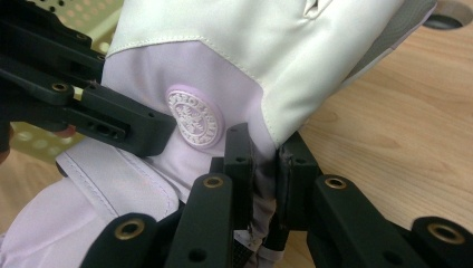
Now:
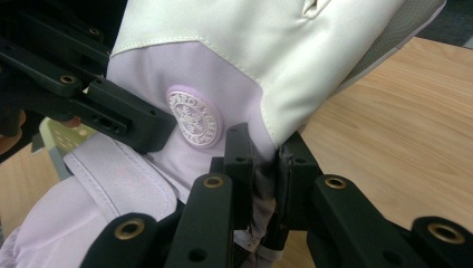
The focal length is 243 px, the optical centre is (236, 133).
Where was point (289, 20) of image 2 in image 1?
moved
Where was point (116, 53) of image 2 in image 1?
moved
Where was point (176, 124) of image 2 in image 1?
moved
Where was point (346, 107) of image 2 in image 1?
hidden
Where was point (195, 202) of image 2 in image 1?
on the gripper
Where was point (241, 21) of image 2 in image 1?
moved
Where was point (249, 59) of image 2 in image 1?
moved
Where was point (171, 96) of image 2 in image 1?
moved
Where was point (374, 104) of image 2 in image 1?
hidden
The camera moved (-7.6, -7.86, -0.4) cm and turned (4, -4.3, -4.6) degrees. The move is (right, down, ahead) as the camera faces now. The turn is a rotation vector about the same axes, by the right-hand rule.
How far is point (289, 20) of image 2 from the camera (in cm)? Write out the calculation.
Match in image 1: it moved, so can't triangulate
Estimated depth ≈ 7.7 cm
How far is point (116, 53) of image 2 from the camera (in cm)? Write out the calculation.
Match in image 1: it moved, so can't triangulate
Estimated depth ≈ 9.6 cm
